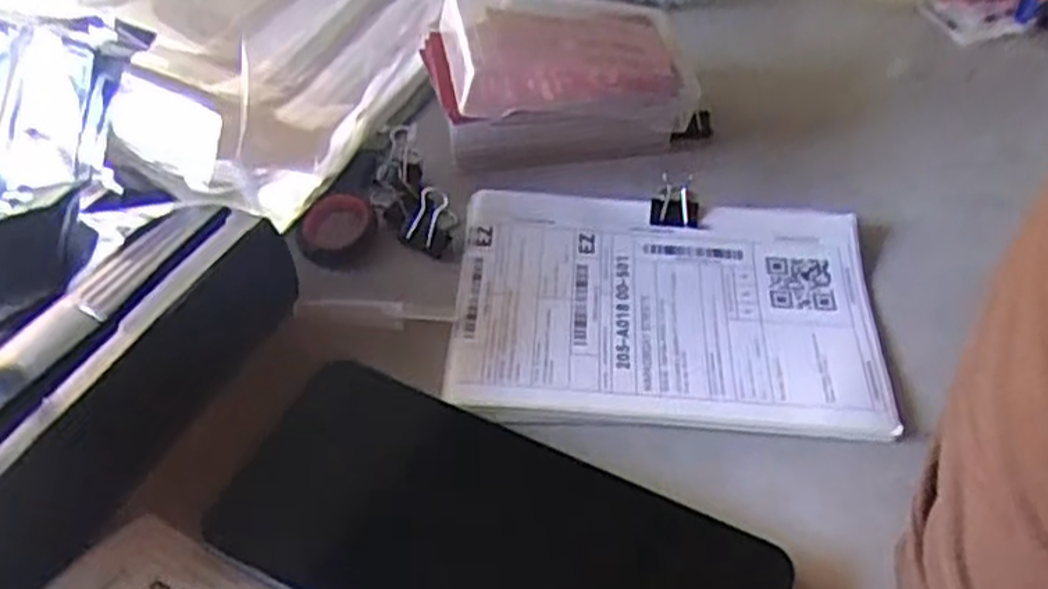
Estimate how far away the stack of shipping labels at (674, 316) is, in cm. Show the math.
Opposite edges: (454, 307), (877, 327)
Physical span ≈ 15.7 cm
Span in pixels = sqrt((877 - 454)^2 + (327 - 307)^2) = 423 px
Focal length ≈ 900 px
Distance = focal length * physical span / span in pixels = 900 * 15.7 / 423 = 33.4 cm
